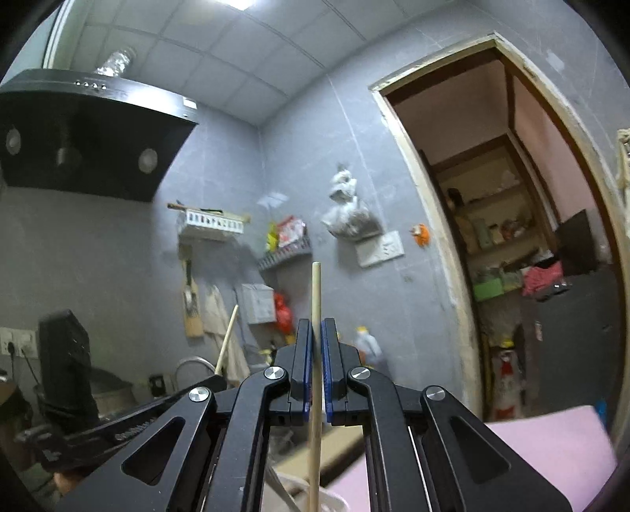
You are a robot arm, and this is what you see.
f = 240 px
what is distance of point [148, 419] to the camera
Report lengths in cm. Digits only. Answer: 9.3
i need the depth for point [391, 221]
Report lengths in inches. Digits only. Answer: 32.5
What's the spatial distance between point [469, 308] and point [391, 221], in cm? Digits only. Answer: 41.1
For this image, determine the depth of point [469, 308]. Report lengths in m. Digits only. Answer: 0.663
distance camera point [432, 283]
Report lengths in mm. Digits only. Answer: 719
